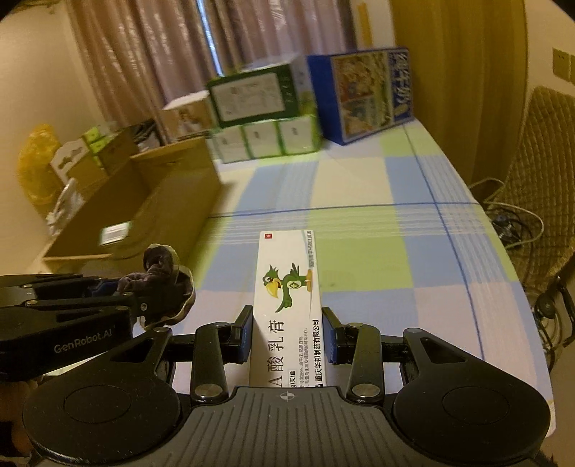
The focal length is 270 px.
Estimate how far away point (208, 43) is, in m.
1.188
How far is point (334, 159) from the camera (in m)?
0.572
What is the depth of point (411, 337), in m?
0.080
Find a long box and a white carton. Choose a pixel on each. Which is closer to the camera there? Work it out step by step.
Long box: pixel (362, 89), depth ≈ 53.8 cm
White carton: pixel (288, 334), depth ≈ 12.5 cm
Depths: 12.5 < 53.8
Closer: white carton
